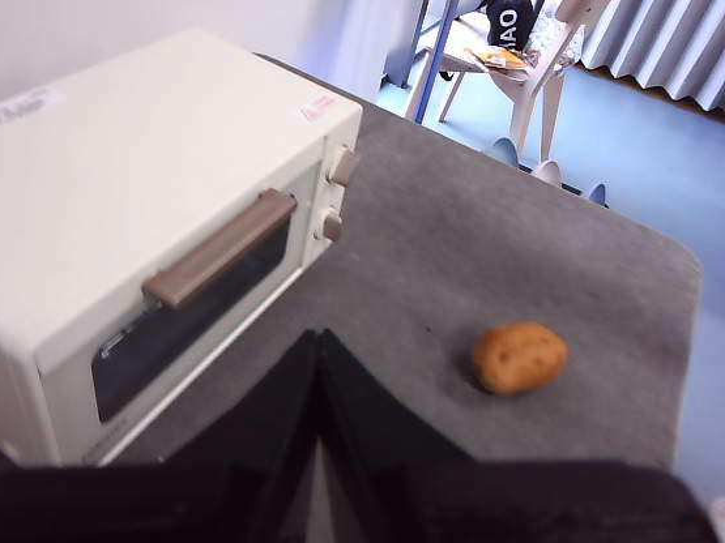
Tell me which way, left or right, the TCP should go for the oven near 111,231.
Answer:
Pretty sure it's left.
Tell me the along-axis distance from the gripper's tips to the oven near 111,231. (Unit: centimeters)
Answer:
24.6 cm from the fingertips.
